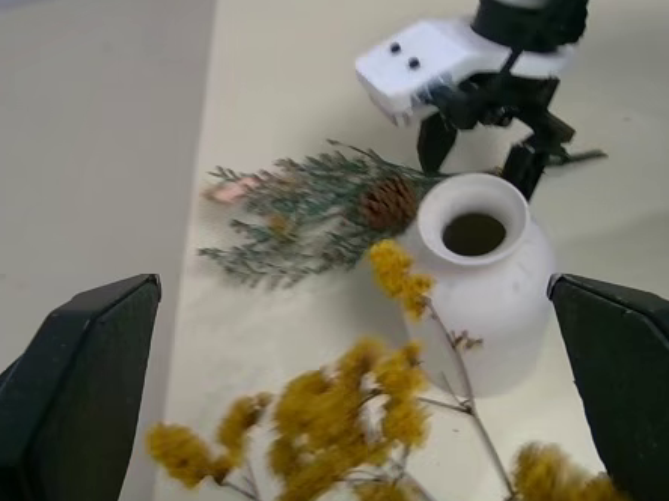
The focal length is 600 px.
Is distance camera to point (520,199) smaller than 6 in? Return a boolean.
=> false
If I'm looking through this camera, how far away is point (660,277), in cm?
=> 36.3 cm
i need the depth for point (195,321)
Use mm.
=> 414 mm
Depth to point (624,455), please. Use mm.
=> 87 mm
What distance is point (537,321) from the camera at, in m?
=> 0.280 m
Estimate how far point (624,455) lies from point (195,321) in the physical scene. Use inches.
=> 14.0 in
